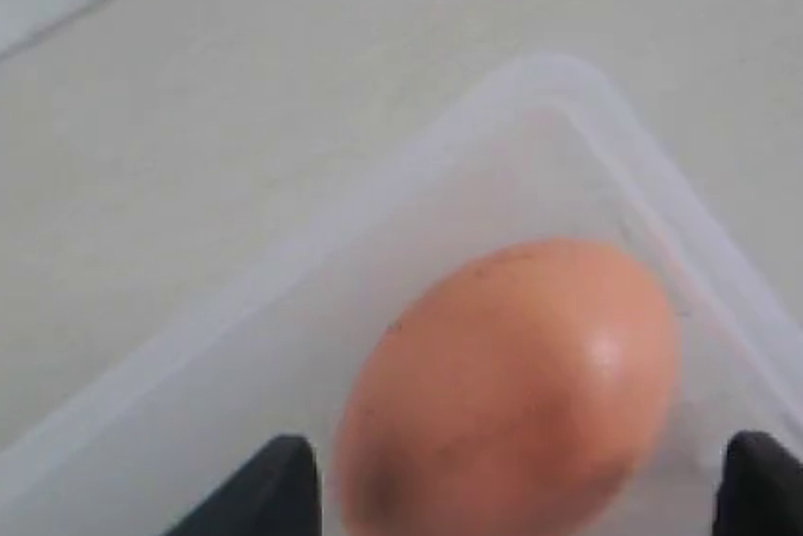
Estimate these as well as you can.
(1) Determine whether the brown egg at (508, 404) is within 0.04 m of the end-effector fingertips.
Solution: yes
